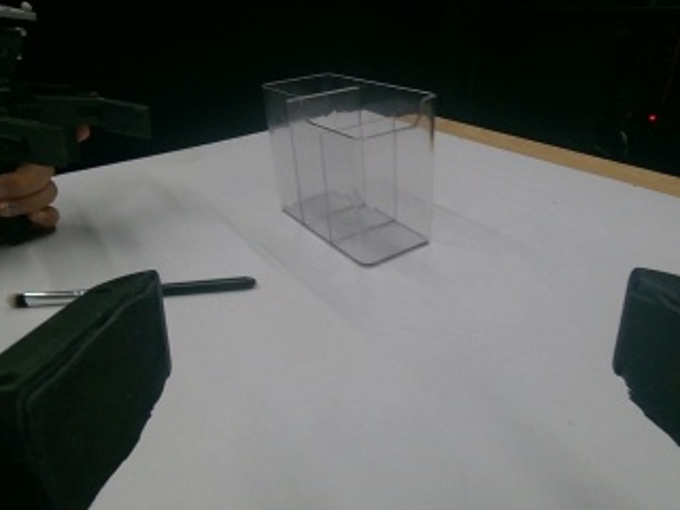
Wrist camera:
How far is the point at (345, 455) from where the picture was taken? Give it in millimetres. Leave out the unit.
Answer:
184
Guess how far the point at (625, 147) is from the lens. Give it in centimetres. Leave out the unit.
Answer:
173.3
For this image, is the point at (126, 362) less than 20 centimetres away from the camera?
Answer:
yes
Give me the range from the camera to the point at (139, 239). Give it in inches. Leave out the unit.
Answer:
14.3
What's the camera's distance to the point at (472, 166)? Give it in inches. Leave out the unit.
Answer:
17.8
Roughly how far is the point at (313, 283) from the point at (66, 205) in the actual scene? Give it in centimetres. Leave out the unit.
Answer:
28.2
